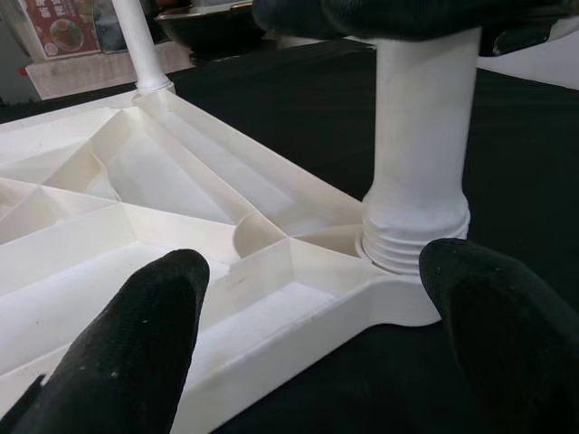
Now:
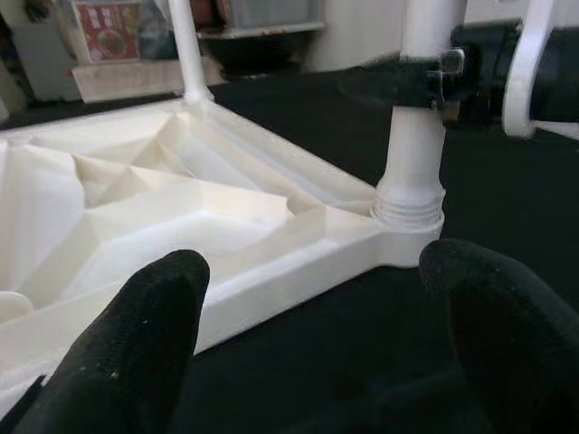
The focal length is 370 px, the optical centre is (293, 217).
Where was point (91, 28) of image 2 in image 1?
[41, 19]
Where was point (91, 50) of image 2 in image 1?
[45, 44]
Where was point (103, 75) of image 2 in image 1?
[61, 71]
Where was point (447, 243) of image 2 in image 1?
on the gripper
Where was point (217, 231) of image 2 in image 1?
hidden
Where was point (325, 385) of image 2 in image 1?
out of view
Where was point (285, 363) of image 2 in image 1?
out of view
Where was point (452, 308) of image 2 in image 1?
on the gripper
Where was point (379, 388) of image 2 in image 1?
out of view
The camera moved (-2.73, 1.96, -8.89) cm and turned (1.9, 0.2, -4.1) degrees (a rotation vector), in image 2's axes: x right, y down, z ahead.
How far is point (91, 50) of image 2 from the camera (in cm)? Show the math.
Match in image 1: (45, 44)
Lens distortion: small
Corrected for the turn = (45, 44) rotated by (-1.9, -0.2, 4.1) degrees = (59, 41)
Shift in x = 59 − 91 = -32 px
Pixels from centre = 59 − 293 = -234 px
Depth = (focal length × move right − pixels from centre × move ahead) / shift = (370 × (-2.73) − (-234) × (-8.89)) / (-32) = (-1010.1 − 2080.26) / (-32) = -3090.36 / (-32) = 96.6 cm
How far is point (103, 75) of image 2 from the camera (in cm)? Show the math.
Match in image 1: (61, 71)
Lens distortion: small
Corrected for the turn = (61, 71) rotated by (-1.9, -0.2, 4.1) degrees = (73, 69)
Shift in x = 73 − 103 = -30 px
Pixels from centre = 73 − 293 = -220 px
Depth = (focal length × move right − pixels from centre × move ahead) / shift = (370 × (-2.73) − (-220) × (-8.89)) / (-30) = (-1010.1 − 1955.8) / (-30) = -2965.9 / (-30) = 98.9 cm
